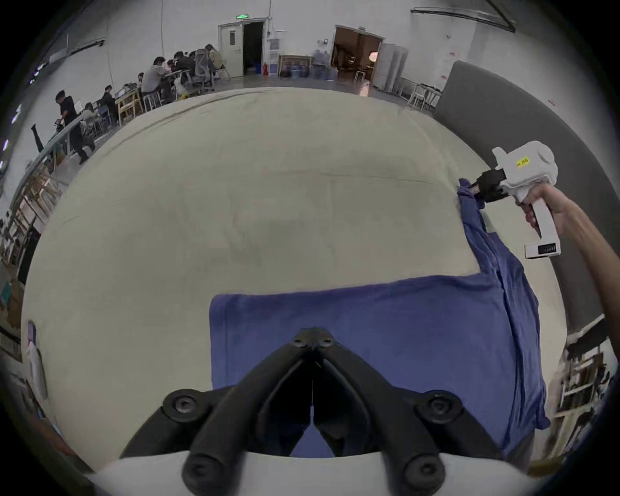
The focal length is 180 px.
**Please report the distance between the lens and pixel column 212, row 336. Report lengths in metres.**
0.147 m

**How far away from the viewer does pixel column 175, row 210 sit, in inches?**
8.6 in

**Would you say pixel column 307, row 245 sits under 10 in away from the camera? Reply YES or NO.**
YES

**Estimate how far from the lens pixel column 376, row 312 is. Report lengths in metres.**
0.174 m

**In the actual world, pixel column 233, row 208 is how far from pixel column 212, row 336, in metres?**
0.161 m

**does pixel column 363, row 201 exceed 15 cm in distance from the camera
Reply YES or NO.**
YES

